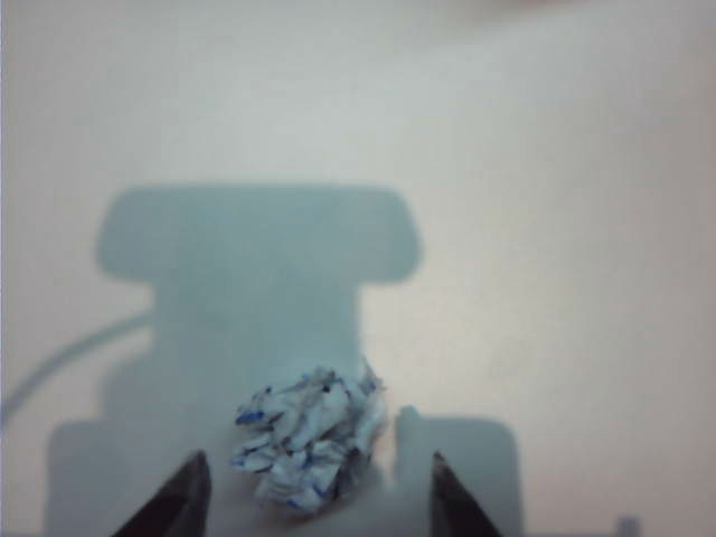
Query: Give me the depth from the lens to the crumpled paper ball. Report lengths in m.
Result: 0.110
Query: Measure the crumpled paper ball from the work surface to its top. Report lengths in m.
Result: 0.025
